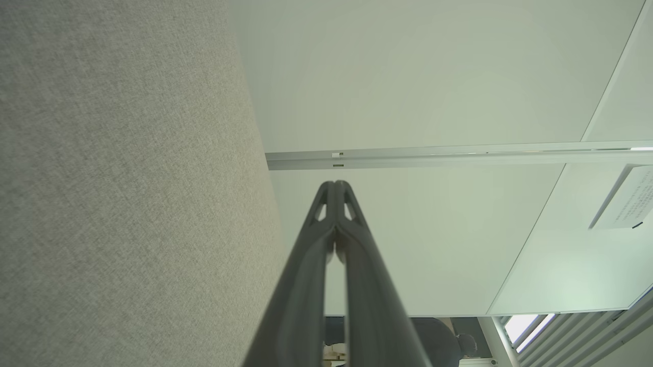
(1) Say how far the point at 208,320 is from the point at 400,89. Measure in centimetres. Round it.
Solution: 62 centimeters.
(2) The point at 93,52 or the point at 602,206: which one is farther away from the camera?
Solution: The point at 602,206.
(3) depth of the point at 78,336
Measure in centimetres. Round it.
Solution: 13 centimeters.
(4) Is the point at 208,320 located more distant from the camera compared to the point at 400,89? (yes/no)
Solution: No.
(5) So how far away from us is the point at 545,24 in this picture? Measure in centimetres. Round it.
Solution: 53 centimeters.
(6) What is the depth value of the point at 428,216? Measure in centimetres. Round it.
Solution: 87 centimeters.
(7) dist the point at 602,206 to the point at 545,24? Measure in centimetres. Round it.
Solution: 70 centimeters.
